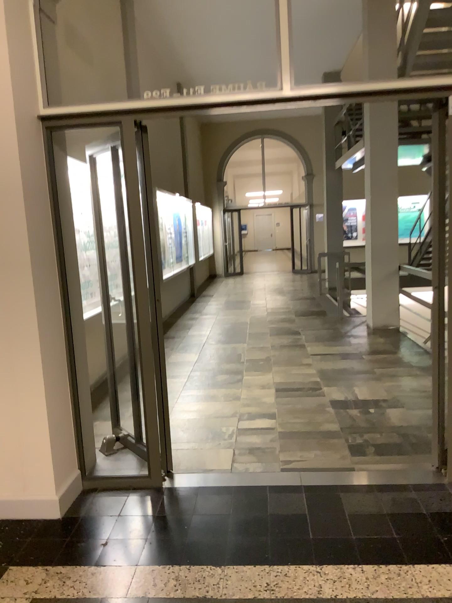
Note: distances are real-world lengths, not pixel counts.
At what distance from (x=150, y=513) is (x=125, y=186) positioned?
1757mm

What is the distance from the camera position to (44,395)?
103 inches

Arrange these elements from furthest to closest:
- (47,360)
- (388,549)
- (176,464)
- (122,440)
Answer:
(122,440)
(176,464)
(47,360)
(388,549)

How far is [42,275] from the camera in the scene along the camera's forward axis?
8.74 ft

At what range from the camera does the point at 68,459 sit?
112 inches

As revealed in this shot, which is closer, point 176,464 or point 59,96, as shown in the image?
point 59,96

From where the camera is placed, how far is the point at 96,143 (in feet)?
11.4

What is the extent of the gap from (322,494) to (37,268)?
1.96 m

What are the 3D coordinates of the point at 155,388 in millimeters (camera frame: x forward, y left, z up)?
(3041, 423, -569)

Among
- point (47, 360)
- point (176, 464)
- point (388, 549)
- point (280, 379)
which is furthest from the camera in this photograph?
point (280, 379)

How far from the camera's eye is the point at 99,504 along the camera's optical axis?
2775 millimetres

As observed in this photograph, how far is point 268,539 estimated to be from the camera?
2.39m

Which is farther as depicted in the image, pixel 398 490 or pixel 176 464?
pixel 176 464

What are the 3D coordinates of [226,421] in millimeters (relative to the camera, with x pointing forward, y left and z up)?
(3914, -8, -990)

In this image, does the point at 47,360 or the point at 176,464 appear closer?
the point at 47,360

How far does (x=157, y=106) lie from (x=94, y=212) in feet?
3.29

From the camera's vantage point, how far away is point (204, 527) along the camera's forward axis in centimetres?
251

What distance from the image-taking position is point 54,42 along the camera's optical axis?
2.72m

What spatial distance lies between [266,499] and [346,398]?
171cm

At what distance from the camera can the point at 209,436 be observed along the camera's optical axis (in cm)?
365

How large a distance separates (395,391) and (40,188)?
326 centimetres

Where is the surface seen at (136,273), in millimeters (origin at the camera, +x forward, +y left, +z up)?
(2873, 508, 124)

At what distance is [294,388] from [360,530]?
2142mm
